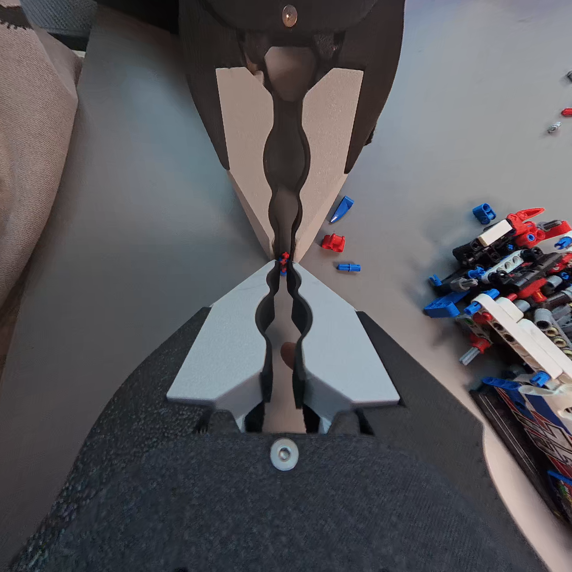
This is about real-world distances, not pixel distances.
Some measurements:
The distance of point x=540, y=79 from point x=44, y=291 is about 43.8 centimetres.
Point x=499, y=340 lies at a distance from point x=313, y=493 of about 17.0 centimetres.
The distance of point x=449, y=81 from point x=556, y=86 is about 10.9 centimetres.
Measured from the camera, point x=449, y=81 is 21.0 centimetres away.
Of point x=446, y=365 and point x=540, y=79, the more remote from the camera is point x=540, y=79.
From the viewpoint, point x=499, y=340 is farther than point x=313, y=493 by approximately 10.9 centimetres.
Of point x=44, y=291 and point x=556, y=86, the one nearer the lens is point x=44, y=291.
